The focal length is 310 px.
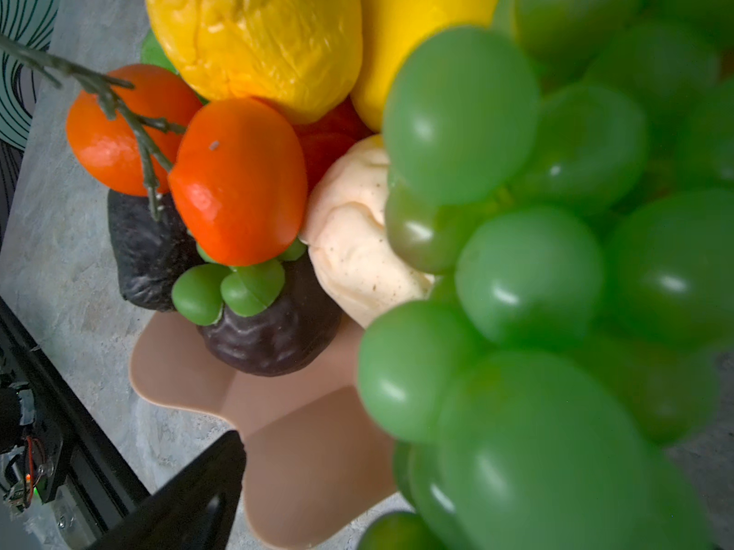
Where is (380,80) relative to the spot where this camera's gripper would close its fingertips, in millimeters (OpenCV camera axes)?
(-3, -107, 3)

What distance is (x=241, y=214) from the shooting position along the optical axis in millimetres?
80

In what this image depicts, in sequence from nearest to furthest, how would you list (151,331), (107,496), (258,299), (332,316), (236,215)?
(236,215) < (258,299) < (332,316) < (151,331) < (107,496)

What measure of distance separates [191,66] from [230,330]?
0.077 meters

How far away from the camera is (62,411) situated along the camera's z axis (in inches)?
13.88

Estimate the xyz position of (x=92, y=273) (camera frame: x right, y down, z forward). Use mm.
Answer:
(-282, -2, 350)

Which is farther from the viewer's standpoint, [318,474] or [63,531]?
[63,531]

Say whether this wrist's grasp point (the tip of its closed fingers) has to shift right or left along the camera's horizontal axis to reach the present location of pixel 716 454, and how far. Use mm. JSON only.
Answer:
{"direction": "right", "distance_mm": 110}

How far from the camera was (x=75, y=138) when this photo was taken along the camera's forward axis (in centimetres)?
10.5

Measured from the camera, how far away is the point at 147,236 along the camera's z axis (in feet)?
0.435

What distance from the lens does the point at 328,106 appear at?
95mm

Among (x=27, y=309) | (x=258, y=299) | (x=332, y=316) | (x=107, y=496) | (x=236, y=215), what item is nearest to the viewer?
(x=236, y=215)

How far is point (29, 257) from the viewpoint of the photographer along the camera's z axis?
1.462 feet

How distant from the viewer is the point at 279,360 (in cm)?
12.4

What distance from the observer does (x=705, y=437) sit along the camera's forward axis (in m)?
0.096

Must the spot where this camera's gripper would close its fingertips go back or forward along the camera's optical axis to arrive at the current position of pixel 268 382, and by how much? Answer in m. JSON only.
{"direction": "forward", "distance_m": 0.053}

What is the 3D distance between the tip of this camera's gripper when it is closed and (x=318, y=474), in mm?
34

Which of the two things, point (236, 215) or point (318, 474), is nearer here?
point (236, 215)

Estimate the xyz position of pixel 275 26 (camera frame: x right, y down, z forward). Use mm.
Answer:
(-21, -55, 75)

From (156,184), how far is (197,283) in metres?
0.032

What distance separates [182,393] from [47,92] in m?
0.552

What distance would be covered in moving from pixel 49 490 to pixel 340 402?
0.376 metres

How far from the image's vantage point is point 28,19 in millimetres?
501

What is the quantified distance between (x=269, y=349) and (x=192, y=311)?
2.9 centimetres

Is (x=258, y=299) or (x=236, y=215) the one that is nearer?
(x=236, y=215)

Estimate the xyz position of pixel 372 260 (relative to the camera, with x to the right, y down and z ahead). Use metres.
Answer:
(0.002, -0.004, 0.089)
